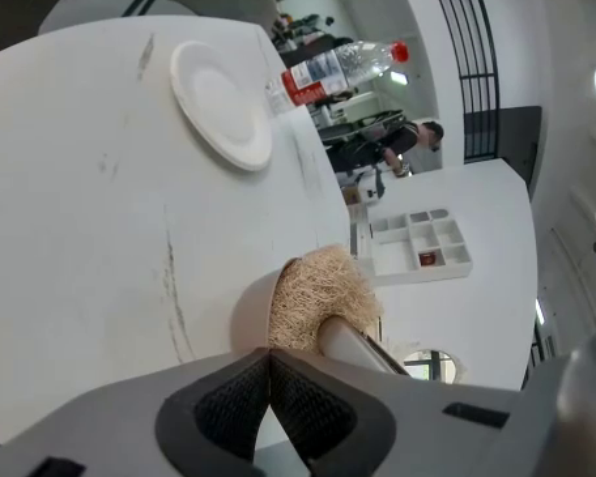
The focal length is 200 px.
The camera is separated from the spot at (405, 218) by 256.8 cm.
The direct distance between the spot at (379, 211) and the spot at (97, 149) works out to 335.9 cm.
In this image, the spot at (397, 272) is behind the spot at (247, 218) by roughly 218.1 cm.
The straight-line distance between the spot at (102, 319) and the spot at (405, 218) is 296.3 cm.
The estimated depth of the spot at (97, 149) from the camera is 6.8 cm.
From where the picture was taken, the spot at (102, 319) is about 6.1 cm away.
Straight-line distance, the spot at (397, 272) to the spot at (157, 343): 266.6 cm.
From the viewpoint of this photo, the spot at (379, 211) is 309.5 cm away.
